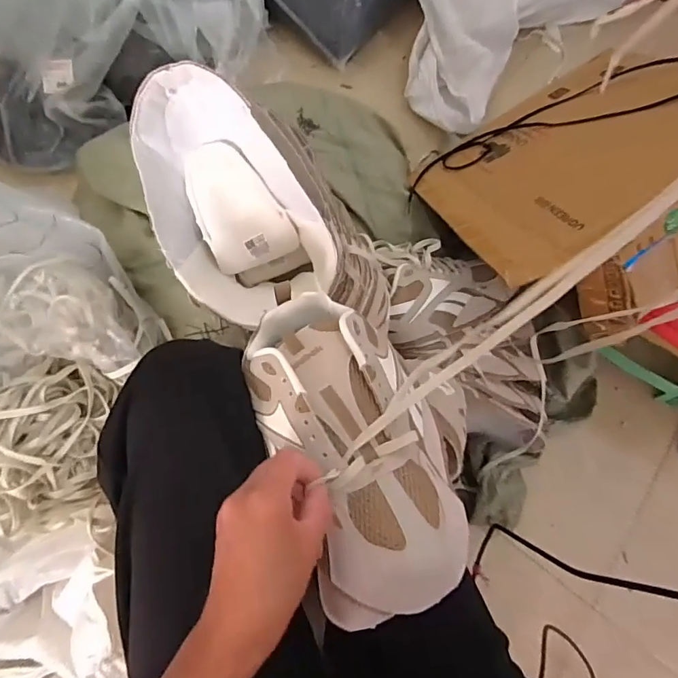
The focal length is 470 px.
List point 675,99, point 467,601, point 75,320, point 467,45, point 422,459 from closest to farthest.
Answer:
point 422,459, point 467,601, point 75,320, point 675,99, point 467,45

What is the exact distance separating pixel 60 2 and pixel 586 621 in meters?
1.305

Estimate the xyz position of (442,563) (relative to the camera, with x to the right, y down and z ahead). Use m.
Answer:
(0.067, 0.146, 0.330)

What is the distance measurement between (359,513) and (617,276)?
40.7 centimetres

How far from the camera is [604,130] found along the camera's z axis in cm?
63.4

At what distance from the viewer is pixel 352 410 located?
0.372 metres

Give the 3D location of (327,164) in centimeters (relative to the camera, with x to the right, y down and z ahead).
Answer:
(-2.0, -27.1, 70.3)

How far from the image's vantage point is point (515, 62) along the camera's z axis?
101.6 centimetres

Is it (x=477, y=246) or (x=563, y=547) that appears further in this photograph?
(x=563, y=547)

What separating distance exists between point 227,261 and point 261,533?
0.997 feet

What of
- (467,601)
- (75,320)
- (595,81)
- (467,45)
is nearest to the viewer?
(467,601)

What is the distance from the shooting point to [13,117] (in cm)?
75.8

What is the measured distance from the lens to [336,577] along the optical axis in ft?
1.096

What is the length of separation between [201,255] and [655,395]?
2.498 ft

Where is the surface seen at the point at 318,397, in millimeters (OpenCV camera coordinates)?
(-17, 44, 376)

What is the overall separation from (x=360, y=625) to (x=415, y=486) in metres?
0.095

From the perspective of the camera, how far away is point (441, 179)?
729 mm

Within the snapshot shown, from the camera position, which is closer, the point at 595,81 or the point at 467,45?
the point at 595,81

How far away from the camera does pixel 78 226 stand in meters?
0.571

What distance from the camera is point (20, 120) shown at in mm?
777

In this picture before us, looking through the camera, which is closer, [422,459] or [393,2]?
[422,459]

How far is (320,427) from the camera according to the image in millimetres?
361

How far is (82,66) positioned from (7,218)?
436 mm
